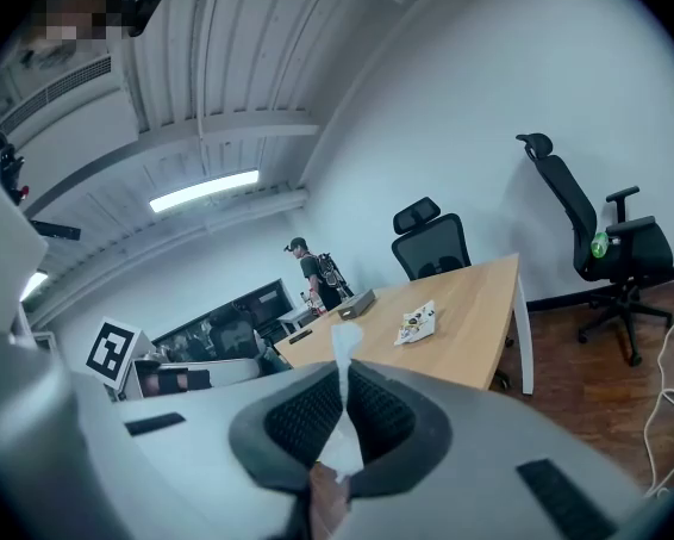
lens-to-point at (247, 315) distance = 160 cm
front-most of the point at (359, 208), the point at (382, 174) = the point at (382, 174)
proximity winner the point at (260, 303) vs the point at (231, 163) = the point at (231, 163)
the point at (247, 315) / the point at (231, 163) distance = 209 cm
